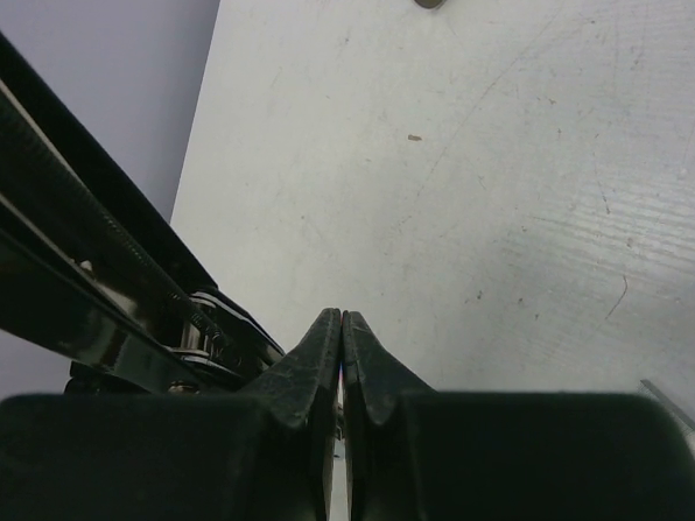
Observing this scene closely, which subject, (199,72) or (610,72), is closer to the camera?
(610,72)

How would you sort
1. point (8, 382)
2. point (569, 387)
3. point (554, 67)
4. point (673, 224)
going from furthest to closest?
point (8, 382), point (554, 67), point (569, 387), point (673, 224)

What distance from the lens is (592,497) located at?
2.9cm

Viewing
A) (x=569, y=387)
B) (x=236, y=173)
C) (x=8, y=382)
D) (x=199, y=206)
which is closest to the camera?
(x=569, y=387)

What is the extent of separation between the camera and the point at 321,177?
367mm

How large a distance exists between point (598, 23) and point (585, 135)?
5.4 cm

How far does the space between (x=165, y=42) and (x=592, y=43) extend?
21.83 inches

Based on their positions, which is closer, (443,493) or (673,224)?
(443,493)

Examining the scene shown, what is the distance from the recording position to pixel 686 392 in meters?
0.174

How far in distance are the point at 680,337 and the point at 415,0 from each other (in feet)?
0.775

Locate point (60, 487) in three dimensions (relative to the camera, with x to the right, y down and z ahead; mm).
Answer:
(-19, 15, 30)

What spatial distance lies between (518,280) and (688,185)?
0.267 feet

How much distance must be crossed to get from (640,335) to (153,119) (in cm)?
61.7

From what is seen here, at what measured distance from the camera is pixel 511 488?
30 millimetres

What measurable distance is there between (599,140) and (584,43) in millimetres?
50

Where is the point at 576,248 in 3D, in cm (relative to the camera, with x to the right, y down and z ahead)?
(10.6, -0.5, 21.1)

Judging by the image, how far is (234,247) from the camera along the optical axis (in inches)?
18.30

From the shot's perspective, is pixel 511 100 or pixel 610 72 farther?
pixel 511 100

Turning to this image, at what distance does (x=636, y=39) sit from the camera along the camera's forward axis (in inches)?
7.94

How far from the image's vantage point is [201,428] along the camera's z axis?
32 millimetres

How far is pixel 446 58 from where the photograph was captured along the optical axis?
28.3 centimetres

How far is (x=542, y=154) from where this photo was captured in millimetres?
229

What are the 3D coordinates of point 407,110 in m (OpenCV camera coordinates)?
(0.040, -0.100, 0.304)
